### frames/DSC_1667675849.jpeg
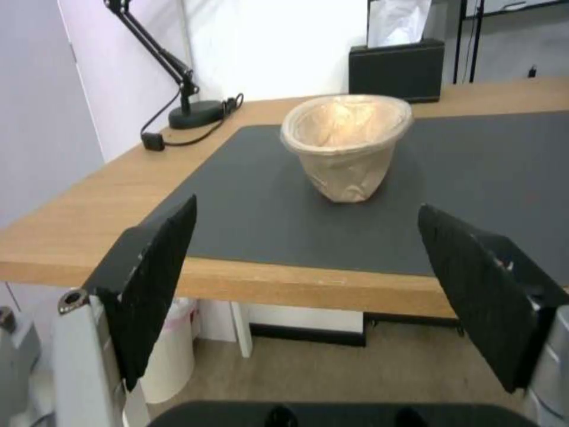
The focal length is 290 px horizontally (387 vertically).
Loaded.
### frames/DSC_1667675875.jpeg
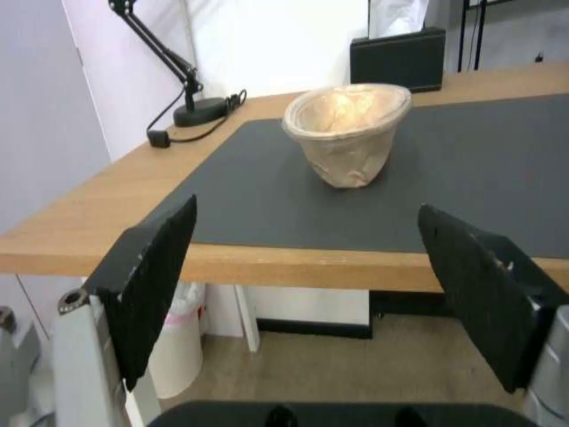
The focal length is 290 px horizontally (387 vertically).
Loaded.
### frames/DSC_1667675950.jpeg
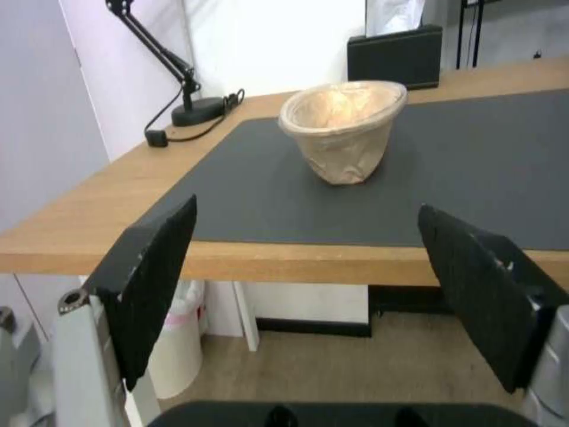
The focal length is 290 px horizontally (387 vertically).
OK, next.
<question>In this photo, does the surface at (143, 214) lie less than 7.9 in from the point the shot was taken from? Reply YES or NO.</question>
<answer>NO</answer>
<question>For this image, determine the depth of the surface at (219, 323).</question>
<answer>About 51.4 in</answer>
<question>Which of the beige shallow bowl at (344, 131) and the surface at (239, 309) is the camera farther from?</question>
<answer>The surface at (239, 309)</answer>
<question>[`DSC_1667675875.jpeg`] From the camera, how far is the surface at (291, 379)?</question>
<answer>About 44.6 in</answer>
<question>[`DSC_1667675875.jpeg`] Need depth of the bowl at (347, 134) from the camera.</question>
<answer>About 10.6 in</answer>
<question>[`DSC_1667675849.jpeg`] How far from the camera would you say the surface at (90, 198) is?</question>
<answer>About 17.9 in</answer>
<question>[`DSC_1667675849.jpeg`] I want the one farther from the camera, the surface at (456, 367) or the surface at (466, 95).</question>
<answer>The surface at (456, 367)</answer>
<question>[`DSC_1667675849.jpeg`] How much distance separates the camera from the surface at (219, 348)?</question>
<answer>About 51.0 in</answer>
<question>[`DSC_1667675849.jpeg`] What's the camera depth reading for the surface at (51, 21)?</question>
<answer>About 33.6 in</answer>
